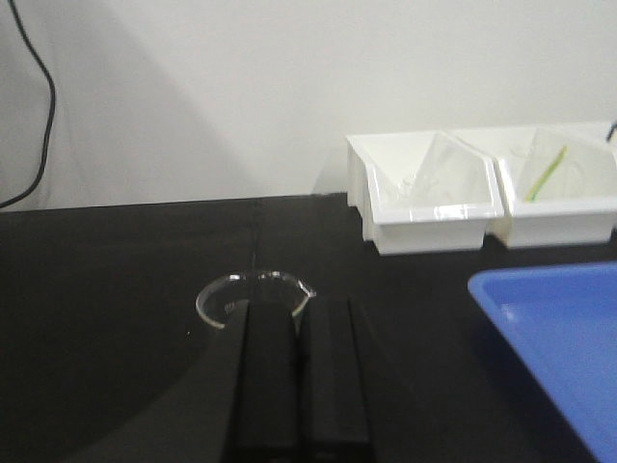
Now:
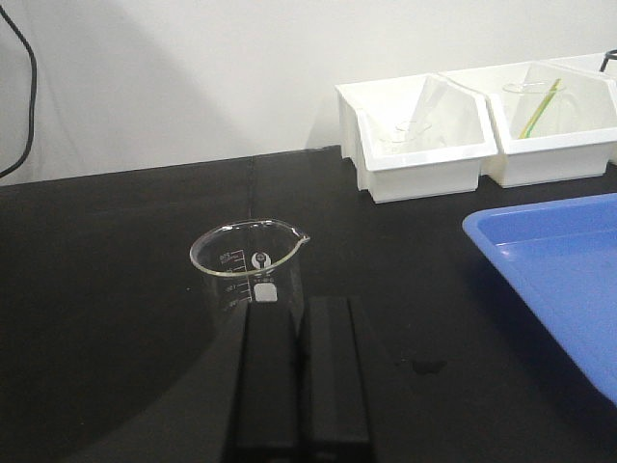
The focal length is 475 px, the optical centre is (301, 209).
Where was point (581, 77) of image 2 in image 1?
[588, 146]
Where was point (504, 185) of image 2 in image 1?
[509, 246]
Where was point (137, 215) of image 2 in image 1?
[142, 251]
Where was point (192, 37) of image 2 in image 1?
[210, 81]
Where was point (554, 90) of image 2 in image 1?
[561, 156]
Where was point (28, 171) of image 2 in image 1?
[37, 199]
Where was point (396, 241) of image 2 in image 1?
[400, 297]
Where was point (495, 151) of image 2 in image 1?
[501, 213]
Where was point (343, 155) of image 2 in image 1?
[349, 203]
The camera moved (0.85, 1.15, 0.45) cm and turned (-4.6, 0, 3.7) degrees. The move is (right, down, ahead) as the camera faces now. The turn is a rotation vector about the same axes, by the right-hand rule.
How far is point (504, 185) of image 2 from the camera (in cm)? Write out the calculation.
Same point in image 1: (509, 246)
Lens distortion: small
With the camera's turn undone = (509, 246) rotated by (4.6, 0, -3.7) degrees = (509, 194)
Shift in y = 194 − 185 = 9 px, too small to triangulate
Depth by eye ≈ 59.5 cm
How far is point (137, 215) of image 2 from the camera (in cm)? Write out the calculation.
Same point in image 1: (142, 251)
Lens distortion: small
With the camera's turn undone = (142, 251) rotated by (4.6, 0, -3.7) degrees = (145, 223)
Shift in x = 145 − 137 = 8 px, too small to triangulate
Depth by eye ≈ 64.1 cm
